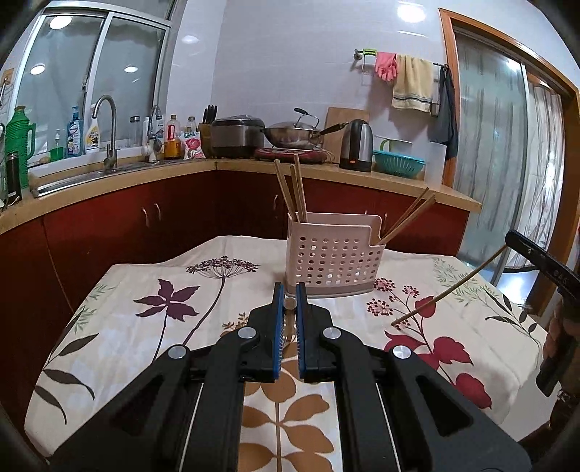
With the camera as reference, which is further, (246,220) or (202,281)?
(246,220)

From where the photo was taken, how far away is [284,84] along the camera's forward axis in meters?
1.244

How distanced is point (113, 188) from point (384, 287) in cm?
77.5

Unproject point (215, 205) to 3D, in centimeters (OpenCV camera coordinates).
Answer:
(-36.2, -13.9, 102.9)

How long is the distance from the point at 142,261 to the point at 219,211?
0.467 meters

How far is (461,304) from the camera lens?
14.79 inches

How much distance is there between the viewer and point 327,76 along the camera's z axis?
1.130 meters

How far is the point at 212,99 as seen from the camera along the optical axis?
1.459 m

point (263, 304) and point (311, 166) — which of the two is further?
point (311, 166)

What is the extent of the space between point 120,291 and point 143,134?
1.120 m

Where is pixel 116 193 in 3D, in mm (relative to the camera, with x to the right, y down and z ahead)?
(-532, -125, 524)

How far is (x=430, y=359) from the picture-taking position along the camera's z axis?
25.6 cm

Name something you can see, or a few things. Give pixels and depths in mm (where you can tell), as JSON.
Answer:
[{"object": "table", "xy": [127, 312], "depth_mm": 296}, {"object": "red-cabinet kitchen counter", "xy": [363, 176], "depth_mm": 739}, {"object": "white perforated utensil holder", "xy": [334, 260], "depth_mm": 381}, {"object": "chopstick", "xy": [289, 320]}]

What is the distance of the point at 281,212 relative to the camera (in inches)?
36.09

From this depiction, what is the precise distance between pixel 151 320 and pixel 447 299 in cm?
58.8

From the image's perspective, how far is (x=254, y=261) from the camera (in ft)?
1.758

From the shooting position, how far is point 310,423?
7.14 inches

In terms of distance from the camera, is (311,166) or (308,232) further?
(311,166)
